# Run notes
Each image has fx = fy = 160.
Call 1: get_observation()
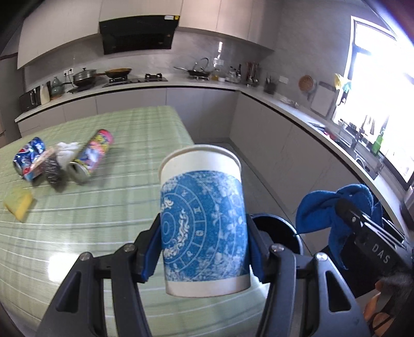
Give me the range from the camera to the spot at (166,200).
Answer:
Approximately 91 mm.
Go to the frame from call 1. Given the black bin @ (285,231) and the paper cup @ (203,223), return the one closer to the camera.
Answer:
The paper cup.
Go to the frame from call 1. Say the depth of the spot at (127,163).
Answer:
Approximately 288 mm.
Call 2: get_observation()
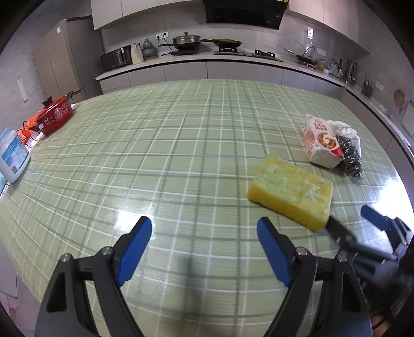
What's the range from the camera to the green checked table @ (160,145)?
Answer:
Approximately 231 mm.
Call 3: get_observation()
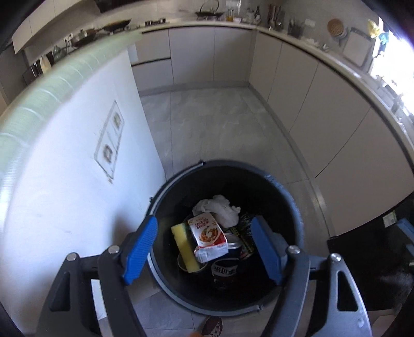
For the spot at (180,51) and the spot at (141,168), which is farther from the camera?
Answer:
The spot at (180,51).
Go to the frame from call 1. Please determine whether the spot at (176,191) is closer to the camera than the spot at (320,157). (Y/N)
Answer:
Y.
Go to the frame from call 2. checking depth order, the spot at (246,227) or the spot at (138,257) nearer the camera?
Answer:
The spot at (138,257).
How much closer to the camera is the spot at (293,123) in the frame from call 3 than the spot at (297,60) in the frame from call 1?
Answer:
192 mm.
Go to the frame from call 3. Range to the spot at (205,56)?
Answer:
Approximately 1220 mm.
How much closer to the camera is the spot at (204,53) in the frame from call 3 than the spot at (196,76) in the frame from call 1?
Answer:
434 mm.
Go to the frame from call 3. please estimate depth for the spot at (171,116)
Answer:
Approximately 1315 mm.
